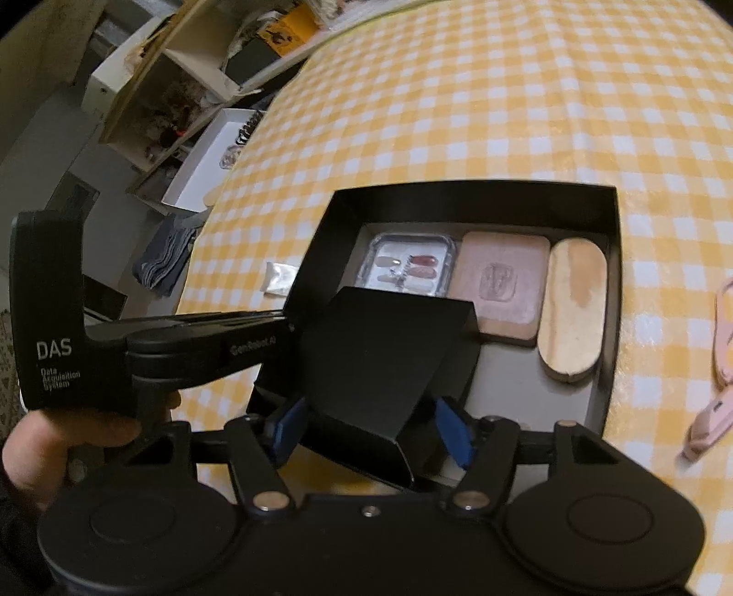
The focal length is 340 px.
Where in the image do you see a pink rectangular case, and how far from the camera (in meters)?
(501, 289), 0.206 meters

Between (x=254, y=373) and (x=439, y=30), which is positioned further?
(x=439, y=30)

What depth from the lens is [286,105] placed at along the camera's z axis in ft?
1.565

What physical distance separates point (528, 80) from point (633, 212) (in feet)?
0.588

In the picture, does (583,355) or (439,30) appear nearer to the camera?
(583,355)

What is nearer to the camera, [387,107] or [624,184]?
[624,184]

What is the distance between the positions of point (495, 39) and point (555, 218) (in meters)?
0.294

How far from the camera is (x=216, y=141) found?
71.9 cm

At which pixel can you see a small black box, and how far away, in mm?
(385, 366), 157 mm

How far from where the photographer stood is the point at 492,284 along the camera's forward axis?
21.0 cm

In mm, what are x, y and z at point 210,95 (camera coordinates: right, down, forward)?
(-446, -605, 700)

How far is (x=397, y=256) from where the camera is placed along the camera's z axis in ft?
0.882

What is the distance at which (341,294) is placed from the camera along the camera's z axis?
224mm

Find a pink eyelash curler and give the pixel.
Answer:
[713, 425]

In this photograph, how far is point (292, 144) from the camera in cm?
41.2

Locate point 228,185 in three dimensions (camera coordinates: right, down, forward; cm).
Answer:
(-22.8, -20.7, 46.7)

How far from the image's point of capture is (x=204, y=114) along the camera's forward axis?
819 millimetres

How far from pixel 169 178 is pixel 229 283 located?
46.49 inches

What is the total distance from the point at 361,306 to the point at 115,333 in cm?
13.3

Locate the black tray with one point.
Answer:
(611, 293)

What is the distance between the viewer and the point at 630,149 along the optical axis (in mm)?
192
